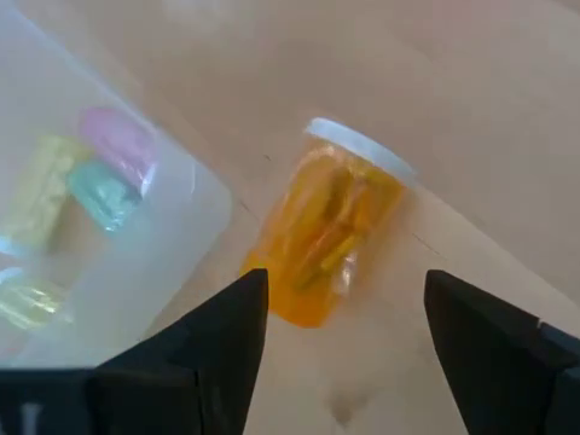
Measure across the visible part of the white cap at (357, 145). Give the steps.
Physical span ≈ 5.3 cm
Edges: (310, 121), (413, 174)
Apparent span = √((413 - 310)² + (174 - 121)²) = 116 px
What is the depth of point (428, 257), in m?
0.159
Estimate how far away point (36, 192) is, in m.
0.226
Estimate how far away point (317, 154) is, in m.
0.140
